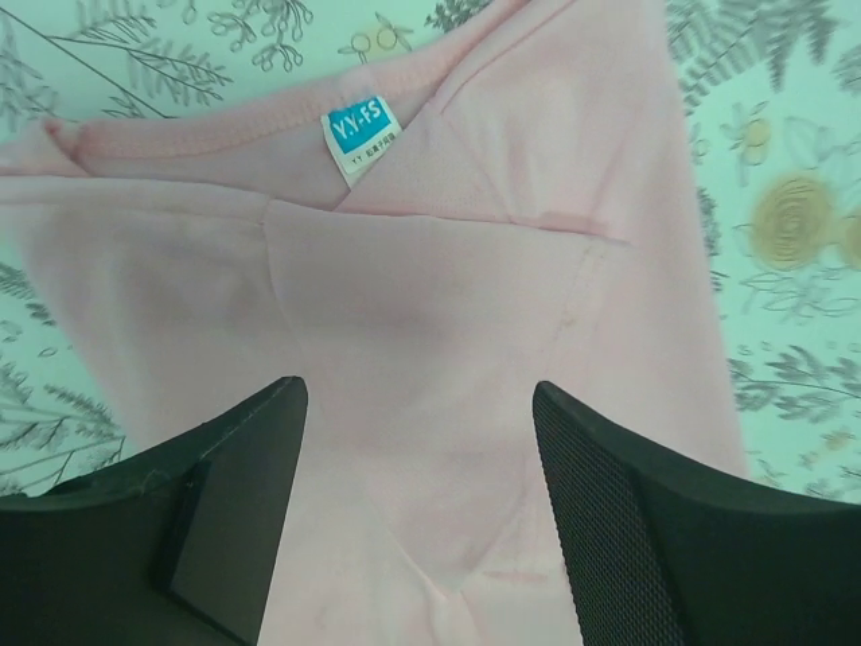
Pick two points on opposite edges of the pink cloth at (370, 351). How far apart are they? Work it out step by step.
Physical size ≈ 24.7 cm
Opposite edges: (107, 398), (709, 291)
Size in pixels = √((709 − 107)² + (398 − 291)²) = 611 px
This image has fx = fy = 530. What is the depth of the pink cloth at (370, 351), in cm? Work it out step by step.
Depth = focal length × physical size / size in pixels = 530 × 24.7 / 611 = 21.4 cm
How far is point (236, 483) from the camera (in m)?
0.097
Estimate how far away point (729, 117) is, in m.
0.204
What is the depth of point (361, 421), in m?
0.217
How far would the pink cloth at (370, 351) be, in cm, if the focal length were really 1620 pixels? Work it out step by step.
Depth = focal length × physical size / size in pixels = 1620 × 24.7 / 611 = 65.5 cm
